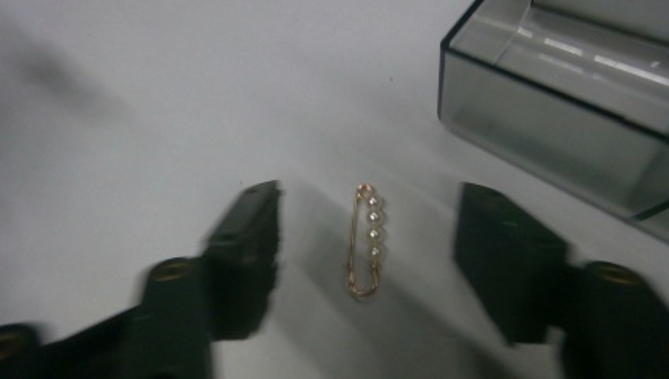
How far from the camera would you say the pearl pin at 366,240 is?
The camera is 4.6 in from the pearl pin at 366,240.
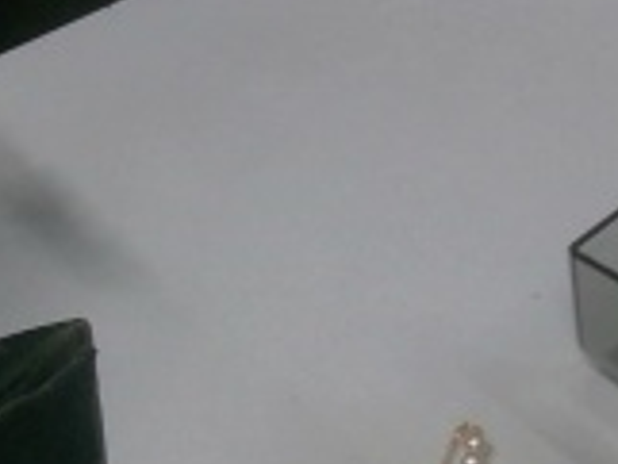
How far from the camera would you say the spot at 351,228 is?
The camera is 10.8 in from the spot at 351,228.
